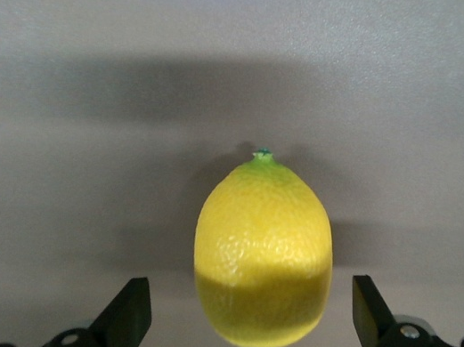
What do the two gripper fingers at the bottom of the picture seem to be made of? They seem to be made of hard black plastic.
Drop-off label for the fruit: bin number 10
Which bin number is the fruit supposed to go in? The fruit should go in bin number 10.
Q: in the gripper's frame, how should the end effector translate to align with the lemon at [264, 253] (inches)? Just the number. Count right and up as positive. [0.3, 1.0]
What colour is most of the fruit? Yellow
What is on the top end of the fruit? A small green stem nub
